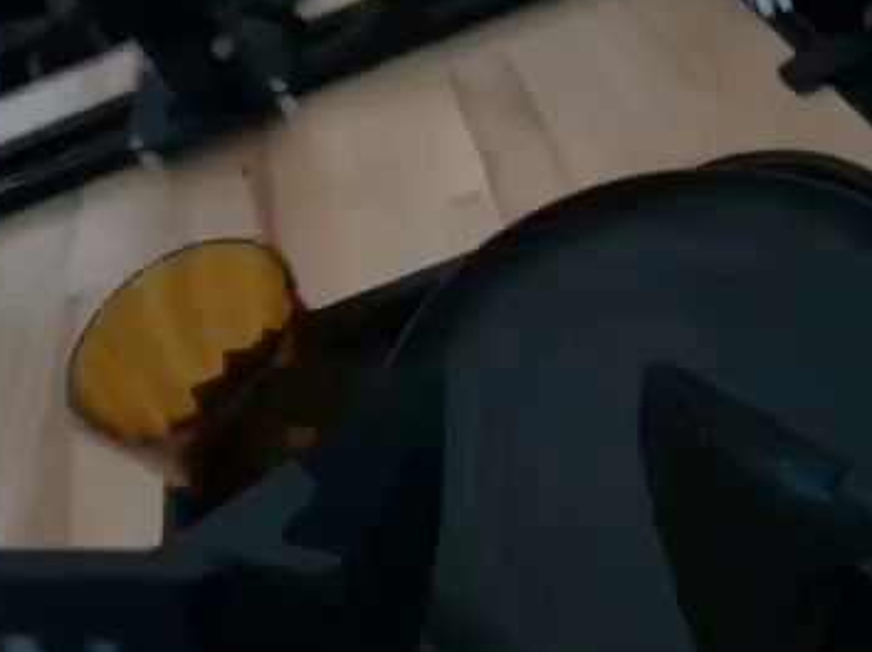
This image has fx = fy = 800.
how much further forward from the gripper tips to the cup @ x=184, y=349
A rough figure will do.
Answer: 17 cm.
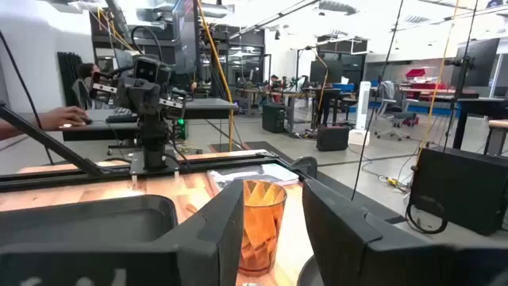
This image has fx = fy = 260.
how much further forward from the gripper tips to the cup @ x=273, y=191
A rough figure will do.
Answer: 24 cm.
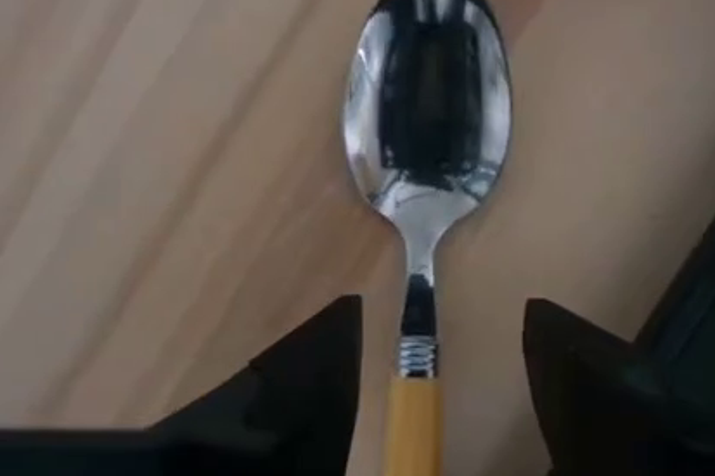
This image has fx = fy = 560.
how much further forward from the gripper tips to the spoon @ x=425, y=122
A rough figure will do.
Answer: 4 cm.
